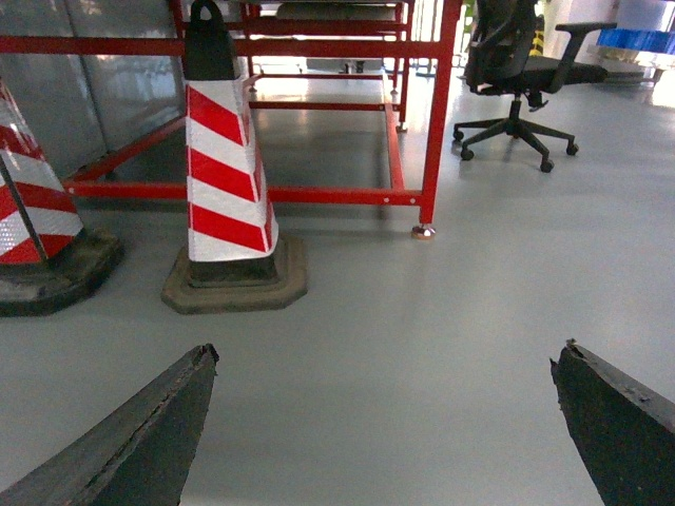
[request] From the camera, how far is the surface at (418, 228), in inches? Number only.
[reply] 54.8
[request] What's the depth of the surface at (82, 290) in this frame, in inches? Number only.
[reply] 42.1
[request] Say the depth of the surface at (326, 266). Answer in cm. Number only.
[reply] 122.8
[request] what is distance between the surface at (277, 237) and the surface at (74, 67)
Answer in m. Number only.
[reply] 1.190
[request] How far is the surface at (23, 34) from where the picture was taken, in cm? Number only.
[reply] 138.4
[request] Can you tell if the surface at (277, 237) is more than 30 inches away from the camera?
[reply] yes
